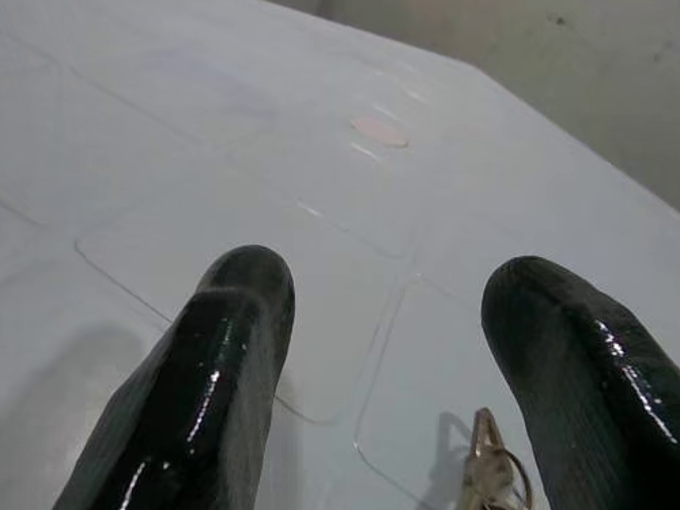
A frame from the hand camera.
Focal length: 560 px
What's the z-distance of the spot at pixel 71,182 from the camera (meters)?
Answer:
0.224
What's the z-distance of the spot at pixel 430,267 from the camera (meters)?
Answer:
0.276
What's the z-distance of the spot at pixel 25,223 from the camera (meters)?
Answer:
0.194
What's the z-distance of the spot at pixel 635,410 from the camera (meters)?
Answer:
0.062
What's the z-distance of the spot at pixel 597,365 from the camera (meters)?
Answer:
0.068
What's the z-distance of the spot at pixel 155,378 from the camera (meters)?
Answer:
0.065
